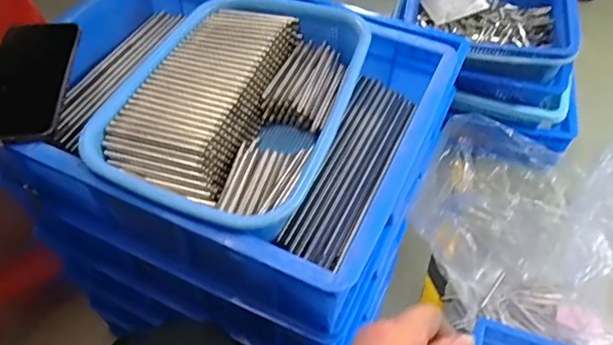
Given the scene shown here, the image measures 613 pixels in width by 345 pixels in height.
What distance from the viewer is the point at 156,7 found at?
0.647 meters

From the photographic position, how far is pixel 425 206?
932 mm

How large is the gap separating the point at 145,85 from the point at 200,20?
0.365ft

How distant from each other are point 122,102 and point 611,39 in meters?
1.417

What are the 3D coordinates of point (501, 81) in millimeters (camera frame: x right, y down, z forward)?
(359, -168, 955)

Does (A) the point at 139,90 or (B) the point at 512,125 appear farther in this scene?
(B) the point at 512,125

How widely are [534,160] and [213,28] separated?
73.7 cm

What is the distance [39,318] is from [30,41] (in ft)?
1.767

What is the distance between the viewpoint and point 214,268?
48.1cm

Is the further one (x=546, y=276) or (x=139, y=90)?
(x=546, y=276)

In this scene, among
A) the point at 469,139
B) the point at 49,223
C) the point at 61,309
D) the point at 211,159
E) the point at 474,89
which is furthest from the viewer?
the point at 469,139

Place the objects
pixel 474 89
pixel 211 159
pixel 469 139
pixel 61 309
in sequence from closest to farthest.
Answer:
pixel 211 159 → pixel 61 309 → pixel 474 89 → pixel 469 139

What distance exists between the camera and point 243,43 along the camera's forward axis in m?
0.553

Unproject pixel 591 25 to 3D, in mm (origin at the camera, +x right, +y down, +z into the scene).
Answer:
(800, -413, 1464)

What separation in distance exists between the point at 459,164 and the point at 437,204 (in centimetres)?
11.7

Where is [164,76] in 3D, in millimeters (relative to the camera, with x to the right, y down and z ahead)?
(-141, -96, 508)

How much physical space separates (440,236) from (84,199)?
608 mm

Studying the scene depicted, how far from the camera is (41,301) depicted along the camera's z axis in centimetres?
83.8

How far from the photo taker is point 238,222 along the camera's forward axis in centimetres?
38.6

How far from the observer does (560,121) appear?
3.248ft

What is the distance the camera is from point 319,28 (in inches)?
22.25

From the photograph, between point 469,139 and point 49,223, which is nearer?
point 49,223

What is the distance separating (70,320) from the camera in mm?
861
